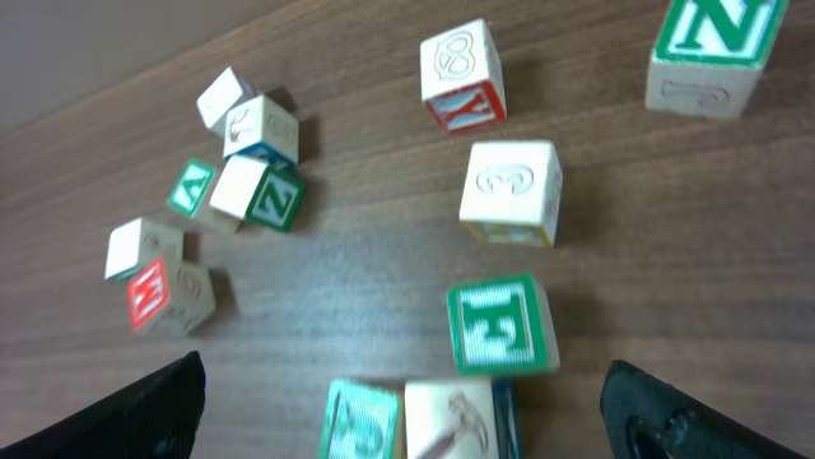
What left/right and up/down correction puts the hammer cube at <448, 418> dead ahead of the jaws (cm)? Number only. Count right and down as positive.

[+1.4, +3.8]

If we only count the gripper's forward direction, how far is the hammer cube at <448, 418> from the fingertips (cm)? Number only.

2.2

